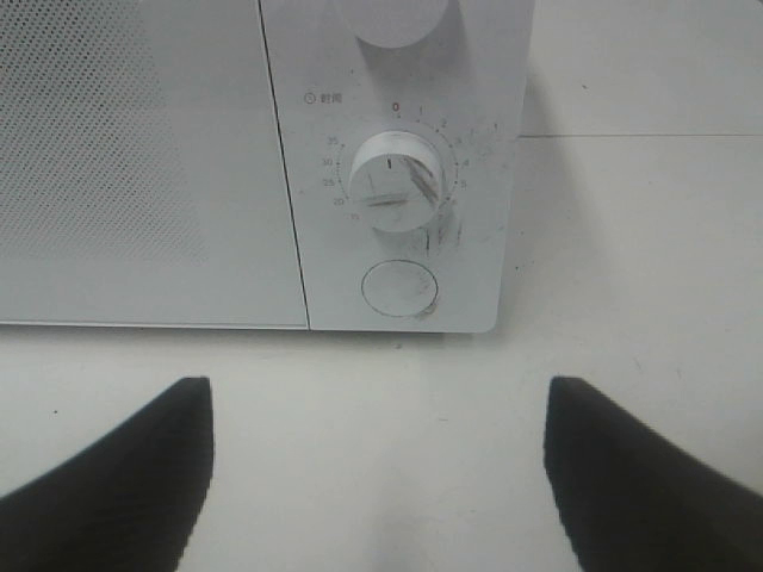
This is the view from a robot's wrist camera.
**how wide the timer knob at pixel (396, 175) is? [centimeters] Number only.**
3.6

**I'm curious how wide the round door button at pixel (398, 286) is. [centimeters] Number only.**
3.5

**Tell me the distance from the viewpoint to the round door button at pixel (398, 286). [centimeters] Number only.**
28.2

